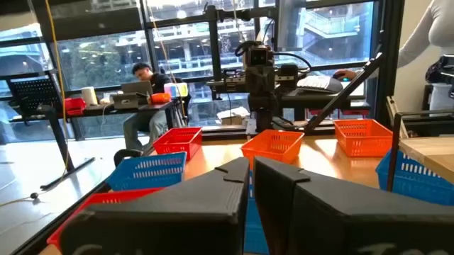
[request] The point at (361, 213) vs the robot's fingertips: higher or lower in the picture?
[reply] lower
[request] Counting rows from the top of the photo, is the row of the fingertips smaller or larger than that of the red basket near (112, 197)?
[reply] smaller
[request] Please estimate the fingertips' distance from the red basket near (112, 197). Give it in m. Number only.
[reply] 0.38
